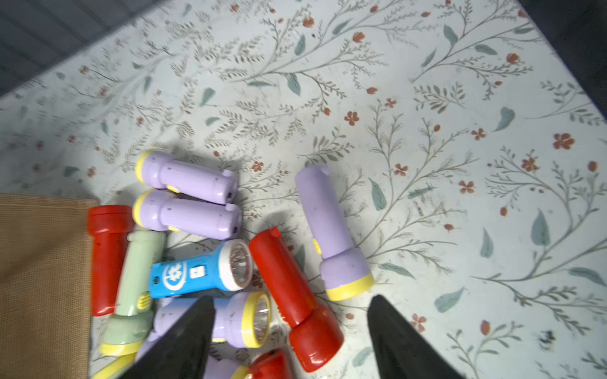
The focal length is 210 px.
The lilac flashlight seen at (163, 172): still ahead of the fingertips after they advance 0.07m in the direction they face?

Yep.

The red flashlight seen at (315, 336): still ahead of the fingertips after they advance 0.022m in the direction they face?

Yep.

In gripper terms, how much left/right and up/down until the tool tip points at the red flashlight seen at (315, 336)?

Right by 0.017m, then down by 0.107m.

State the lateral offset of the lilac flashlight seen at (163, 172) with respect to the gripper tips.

Left by 0.161m.

